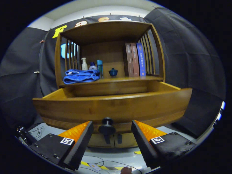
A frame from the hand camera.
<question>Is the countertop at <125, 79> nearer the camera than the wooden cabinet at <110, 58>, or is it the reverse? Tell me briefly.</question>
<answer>The countertop, by the look of it.</answer>
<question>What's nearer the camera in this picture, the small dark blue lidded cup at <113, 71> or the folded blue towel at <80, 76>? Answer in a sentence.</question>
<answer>The folded blue towel is closer to the camera.</answer>
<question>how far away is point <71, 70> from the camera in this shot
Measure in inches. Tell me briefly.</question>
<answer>15.2 inches from the camera.</answer>
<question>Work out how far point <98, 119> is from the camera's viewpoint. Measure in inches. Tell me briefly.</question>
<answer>Roughly 6.7 inches from the viewpoint.</answer>
